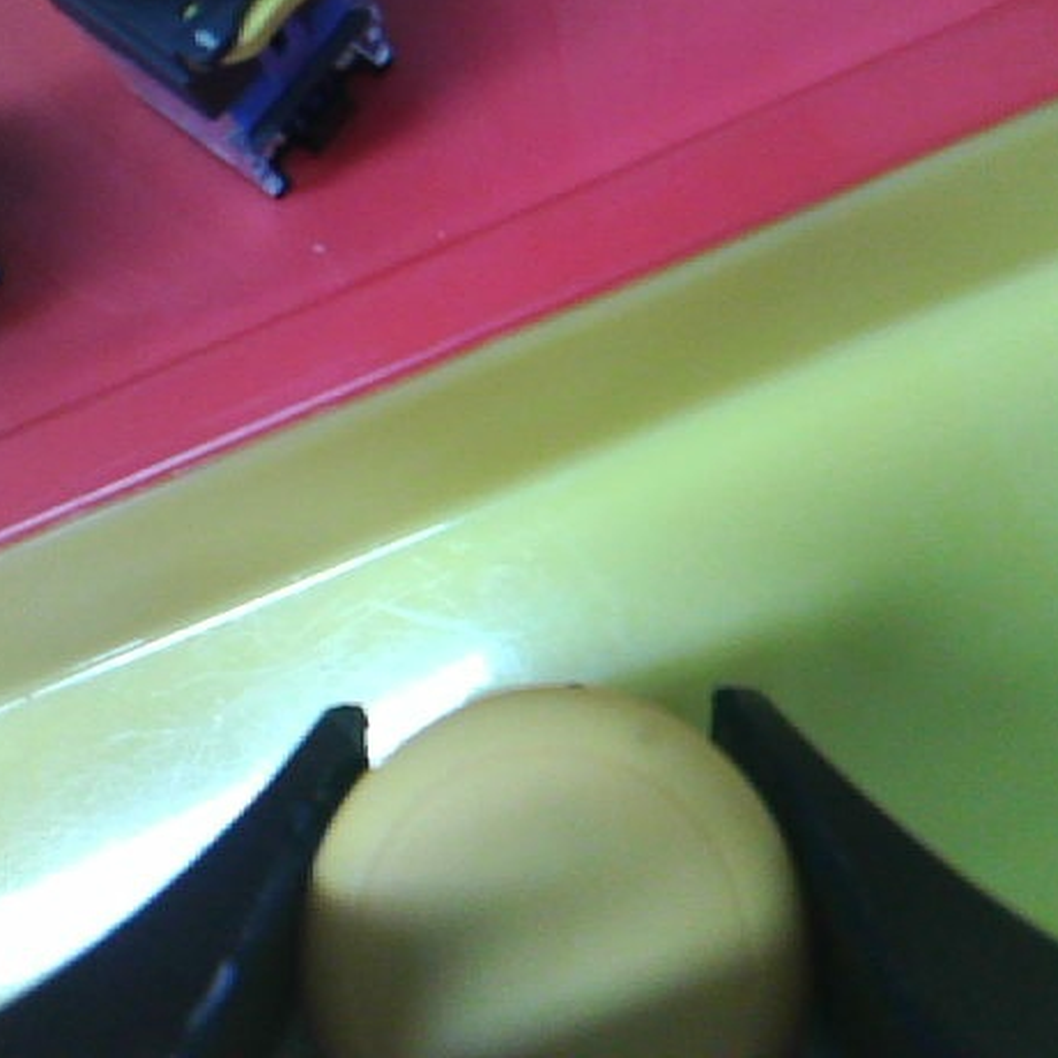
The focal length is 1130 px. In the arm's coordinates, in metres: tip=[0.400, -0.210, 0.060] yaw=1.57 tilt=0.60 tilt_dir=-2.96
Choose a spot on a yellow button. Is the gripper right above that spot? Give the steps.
Yellow button: pixel (557, 886)
Spot straight below the gripper: (560, 790)
Error right in the image ≈ 0.004 m
Error up in the image ≈ -0.005 m
Image right, in the arm's axes = (cos(yaw), sin(yaw)) = (cos(1.57), sin(1.57)) = (0.001, 1.000)
Image up, in the arm's axes = (-sin(yaw), cos(yaw)) = (-1.000, 0.001)
Move = error right × image right + error up × image up = 0.004 × (0.001, 1.000) + (-0.005) × (-1.000, 0.001) = (0.005, 0.004) m
New position = tip + move = (0.400, -0.210) + (0.005, 0.004) = (0.405, -0.206) m
Distance to move = √(0.005² + 0.004²) = 0.006 m
Lined up (within 0.02 m)? 0.006 < 0.02, so yes
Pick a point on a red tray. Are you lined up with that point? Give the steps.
Red tray: pixel (562, 116)
Spot straight below the gripper: (560, 790)
Error right in the image ≈ -0.002 m
Error up in the image ≈ 0.100 m
Image right, in the arm's axes = (cos(yaw), sin(yaw)) = (cos(1.57), sin(1.57)) = (0.001, 1.000)
Image up, in the arm's axes = (-sin(yaw), cos(yaw)) = (-1.000, 0.001)
Move = error right × image right + error up × image up = -0.002 × (0.001, 1.000) + 0.100 × (-1.000, 0.001) = (-0.100, -0.002) m
New position = tip + move = (0.400, -0.210) + (-0.100, -0.002) = (0.300, -0.212) m
Distance to move = √((-0.100)² + (-0.002)²) = 0.100 m
Lined up (within 0.02 m)? 0.100 ≥ 0.02, so no
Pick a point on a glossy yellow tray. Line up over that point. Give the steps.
Glossy yellow tray: pixel (928, 507)
Spot straight below the gripper: (560, 790)
Error right in the image ≈ 0.047 m
Error up in the image ≈ 0.036 m
Image right, in the arm's axes = (cos(yaw), sin(yaw)) = (cos(1.57), sin(1.57)) = (0.001, 1.000)
Image up, in the arm's axes = (-sin(yaw), cos(yaw)) = (-1.000, 0.001)
Move = error right × image right + error up × image up = 0.047 × (0.001, 1.000) + 0.036 × (-1.000, 0.001) = (-0.036, 0.047) m
New position = tip + move = (0.400, -0.210) + (-0.036, 0.047) = (0.364, -0.163) m
Distance to move = √((-0.036)² + 0.047²) = 0.059 m
Lined up already (within 0.02 m)? 0.059 ≥ 0.02, so no
